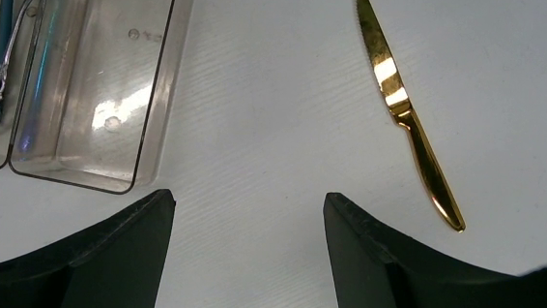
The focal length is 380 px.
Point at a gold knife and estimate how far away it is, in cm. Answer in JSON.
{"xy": [380, 57], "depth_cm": 30.0}
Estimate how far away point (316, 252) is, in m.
0.301
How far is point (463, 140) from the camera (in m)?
0.307
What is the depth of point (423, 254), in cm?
8.4
